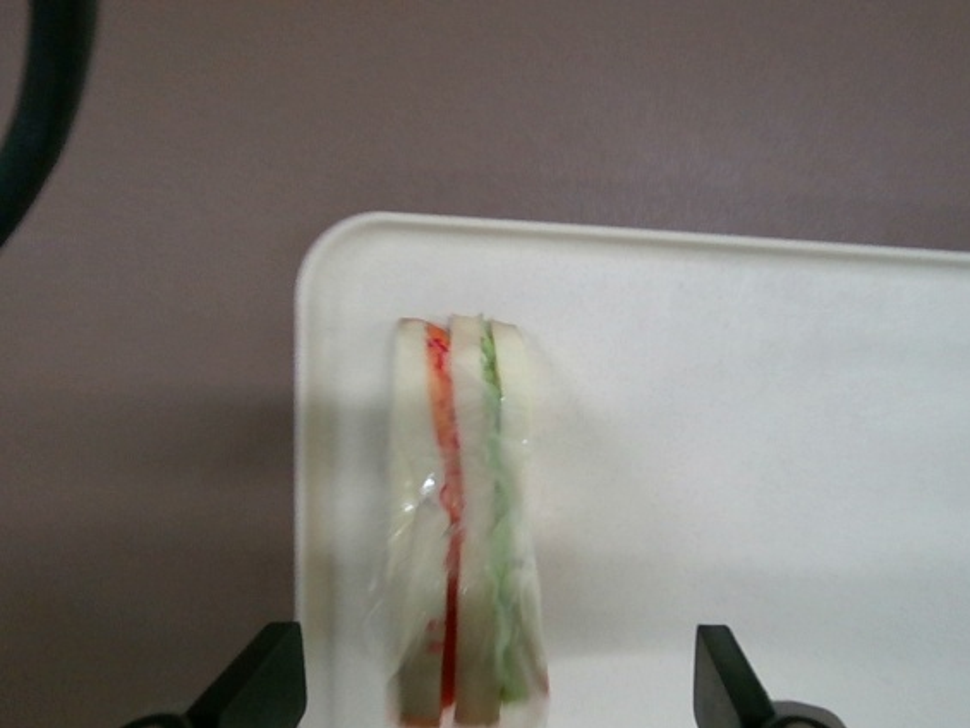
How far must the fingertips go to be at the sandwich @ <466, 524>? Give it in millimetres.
62 millimetres
